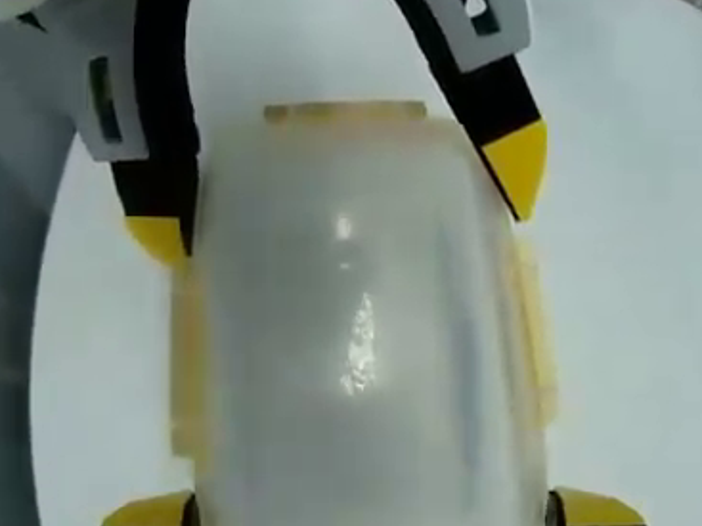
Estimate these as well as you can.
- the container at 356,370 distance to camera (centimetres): 15.4
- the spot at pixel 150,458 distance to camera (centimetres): 16.4
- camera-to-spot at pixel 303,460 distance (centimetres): 14.2
